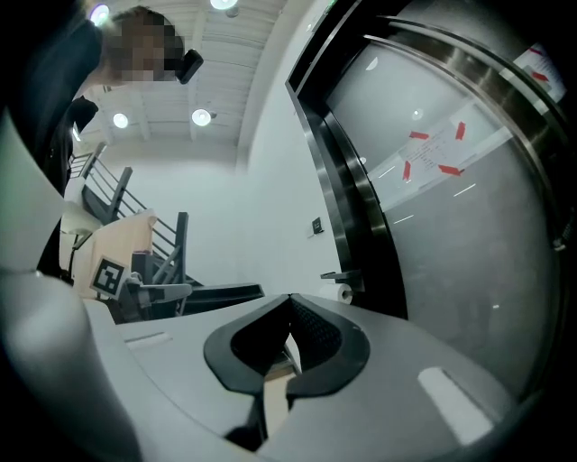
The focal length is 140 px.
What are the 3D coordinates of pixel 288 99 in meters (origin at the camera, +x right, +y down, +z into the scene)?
(-0.019, -1.619, 1.363)

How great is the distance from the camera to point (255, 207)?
2450 millimetres

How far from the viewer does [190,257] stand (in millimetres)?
2948

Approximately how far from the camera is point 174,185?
3.286m

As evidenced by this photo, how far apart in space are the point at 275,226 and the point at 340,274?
111.0 cm

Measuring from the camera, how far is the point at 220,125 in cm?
384.1

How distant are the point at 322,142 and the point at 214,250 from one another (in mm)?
3454

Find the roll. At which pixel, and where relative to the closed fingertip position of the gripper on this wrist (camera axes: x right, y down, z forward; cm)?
[345,293], offset (23.4, 21.9, 39.0)

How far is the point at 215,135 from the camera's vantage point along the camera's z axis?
4137 millimetres

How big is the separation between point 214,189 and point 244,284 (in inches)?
117.68

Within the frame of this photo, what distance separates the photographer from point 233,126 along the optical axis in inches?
156.28

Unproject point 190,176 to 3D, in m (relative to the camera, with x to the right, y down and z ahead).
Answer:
(-3.091, -1.572, 3.575)

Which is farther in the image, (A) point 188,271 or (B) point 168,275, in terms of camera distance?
(A) point 188,271

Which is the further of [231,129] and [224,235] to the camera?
[231,129]

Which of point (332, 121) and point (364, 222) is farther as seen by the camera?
point (332, 121)

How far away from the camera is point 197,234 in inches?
125.52

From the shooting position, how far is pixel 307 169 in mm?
963

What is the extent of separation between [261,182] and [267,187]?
0.357 m
